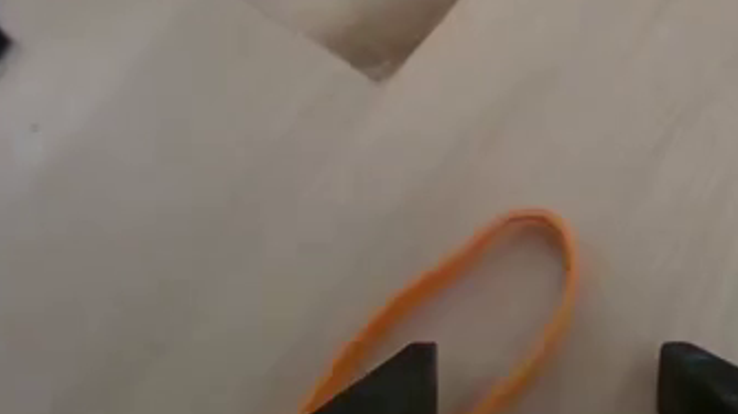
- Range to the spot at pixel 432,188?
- 4.8 inches
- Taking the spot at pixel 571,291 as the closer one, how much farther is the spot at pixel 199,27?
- 1.5 inches
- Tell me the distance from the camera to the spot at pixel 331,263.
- 4.9 inches
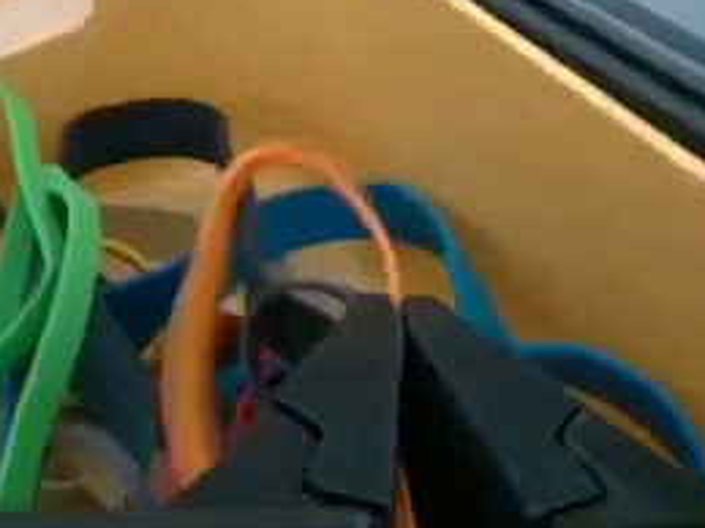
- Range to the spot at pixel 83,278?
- 5.7 inches
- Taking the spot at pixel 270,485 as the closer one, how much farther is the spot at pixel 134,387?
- 3.2 inches
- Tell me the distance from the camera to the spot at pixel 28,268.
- 6.0 inches
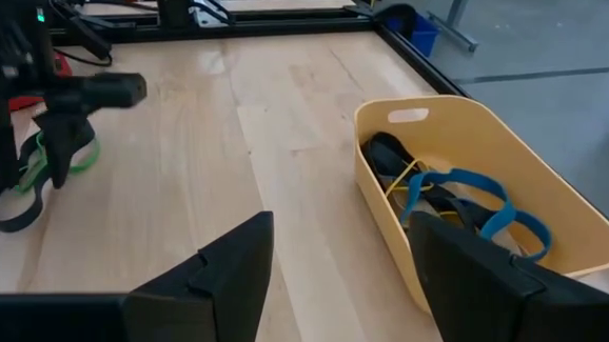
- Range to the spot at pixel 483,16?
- 128.1 inches
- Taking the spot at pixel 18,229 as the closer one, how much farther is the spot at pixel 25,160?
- 2.0 inches
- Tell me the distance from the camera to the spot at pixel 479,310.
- 2.8 inches
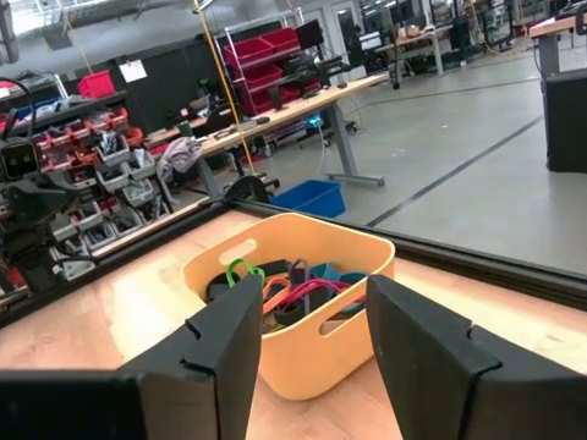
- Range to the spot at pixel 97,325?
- 20.4 inches
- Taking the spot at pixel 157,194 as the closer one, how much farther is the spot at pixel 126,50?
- 85.5 inches
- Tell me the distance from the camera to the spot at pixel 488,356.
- 2.5 inches
